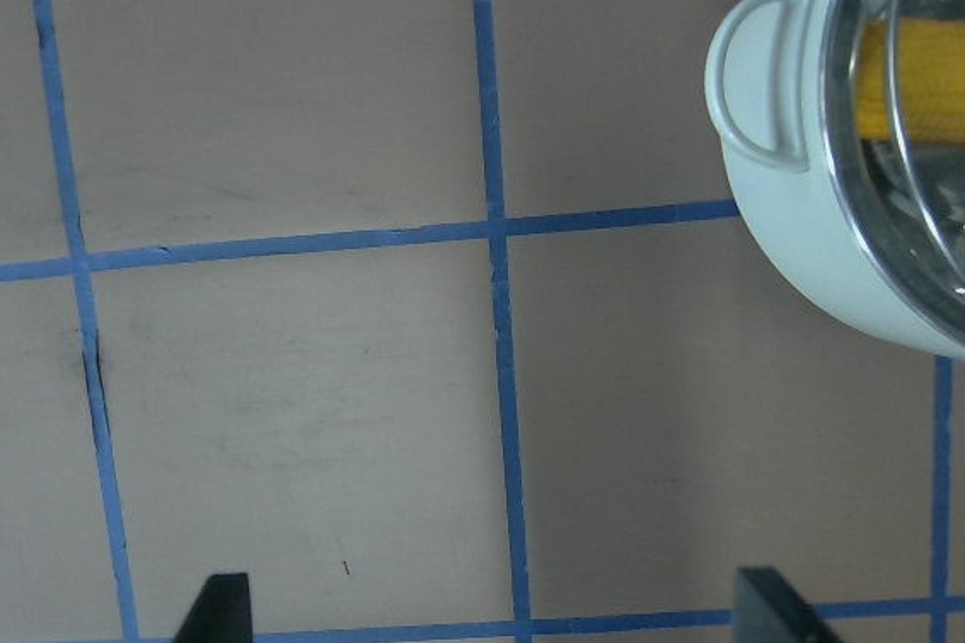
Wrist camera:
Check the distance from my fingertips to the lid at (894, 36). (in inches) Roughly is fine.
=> 11
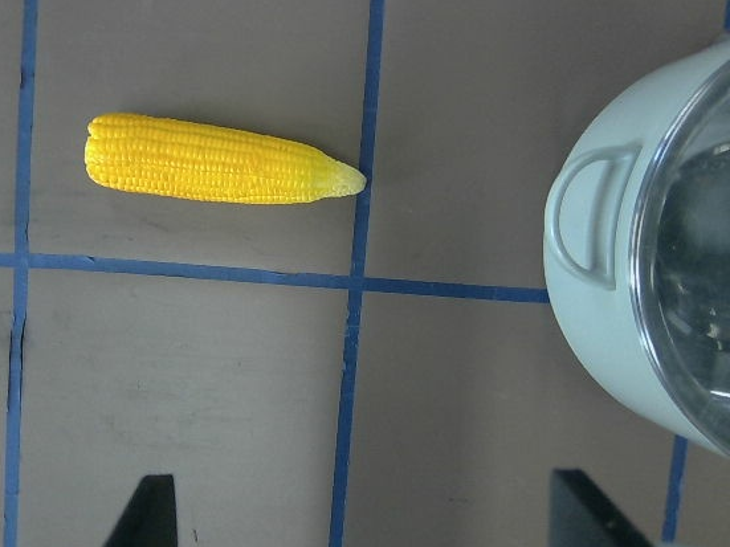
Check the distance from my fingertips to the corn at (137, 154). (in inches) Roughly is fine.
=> 11
